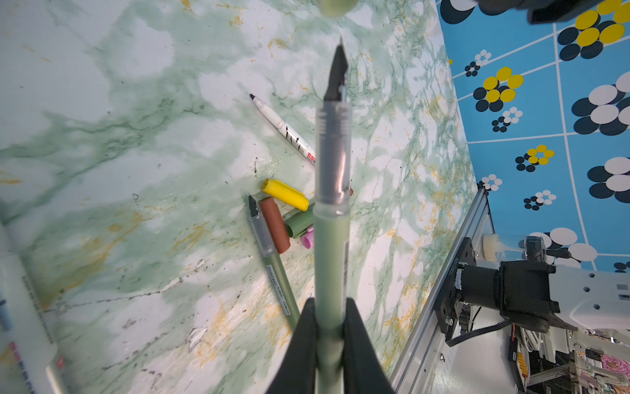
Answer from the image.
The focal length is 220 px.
Input: closest to cam between pixel x=274, y=23 and pixel x=132, y=297?
Output: pixel x=132, y=297
Input: closest to cam between pixel x=217, y=322 and pixel x=431, y=341?
Output: pixel x=217, y=322
Input: closest to cam between pixel x=325, y=54 and pixel x=241, y=347?
Output: pixel x=241, y=347
Input: How far does the camera sit from pixel x=211, y=268?
Output: 148 mm
